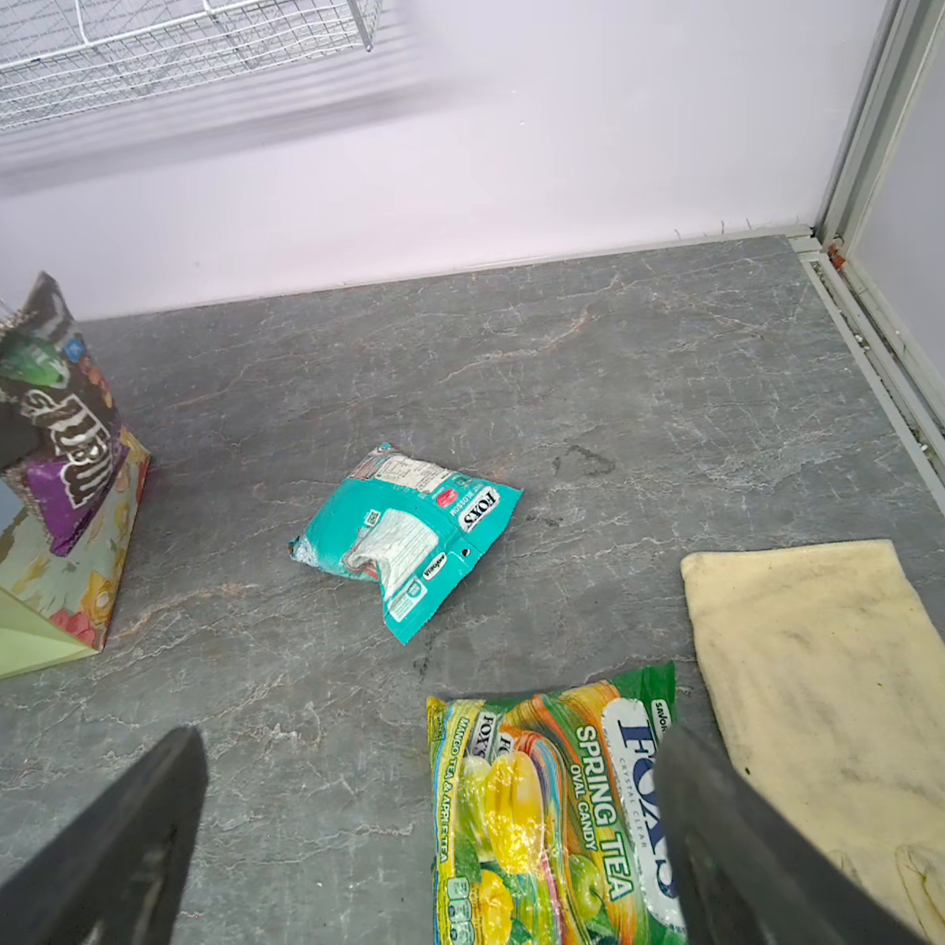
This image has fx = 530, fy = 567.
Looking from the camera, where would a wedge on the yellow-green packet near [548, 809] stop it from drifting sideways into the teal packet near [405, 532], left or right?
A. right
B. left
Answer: B. left
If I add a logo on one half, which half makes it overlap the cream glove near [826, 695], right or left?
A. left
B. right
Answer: B. right
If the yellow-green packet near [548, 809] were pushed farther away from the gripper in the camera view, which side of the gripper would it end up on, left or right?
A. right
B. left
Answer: A. right
